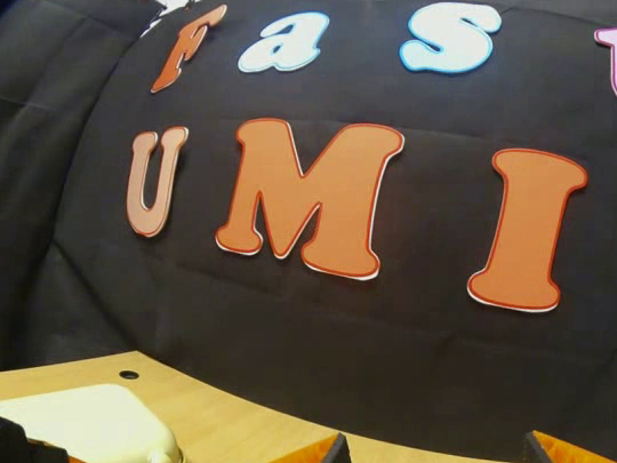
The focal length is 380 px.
Report the depth value at the spot at pixel 334,414.
About 66.0 cm.
How far back from the lens is the spot at pixel 365,162?
Maybe 63.7 cm.
distance from camera to the spot at pixel 179,286?
Approximately 85.8 cm.
The spot at pixel 579,150 or the spot at pixel 273,377, which one's closer?
I'd say the spot at pixel 579,150.
Which object, the spot at pixel 558,182 or the spot at pixel 330,188, has more distance to the camera?
The more distant is the spot at pixel 330,188.
